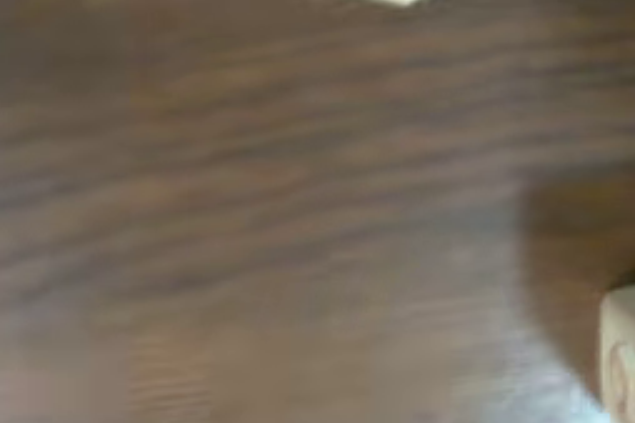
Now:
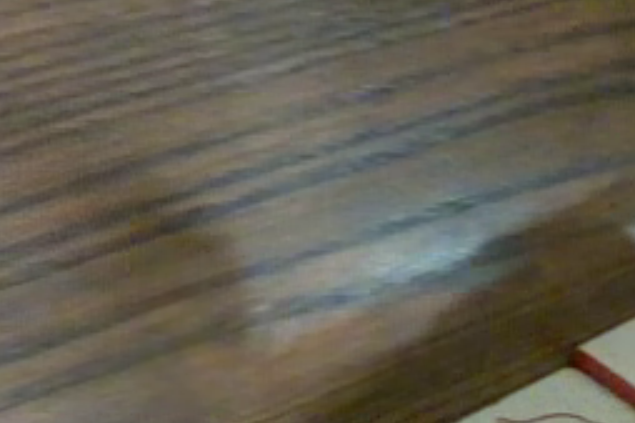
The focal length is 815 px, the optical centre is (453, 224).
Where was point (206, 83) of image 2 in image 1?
out of view
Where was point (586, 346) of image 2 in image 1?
out of view
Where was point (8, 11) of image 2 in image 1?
out of view
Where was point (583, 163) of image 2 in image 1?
out of view
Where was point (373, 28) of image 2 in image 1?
out of view
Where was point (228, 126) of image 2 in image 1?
out of view
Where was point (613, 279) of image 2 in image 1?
out of view
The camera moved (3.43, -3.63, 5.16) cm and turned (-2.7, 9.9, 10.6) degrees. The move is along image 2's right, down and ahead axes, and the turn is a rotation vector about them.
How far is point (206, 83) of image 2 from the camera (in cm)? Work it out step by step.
Same point in image 1: out of view, so can't triangulate
Depth by eye ~ 9.6 cm
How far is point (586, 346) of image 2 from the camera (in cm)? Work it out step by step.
Same point in image 1: out of view, so can't triangulate
Depth by eye ~ 13.5 cm
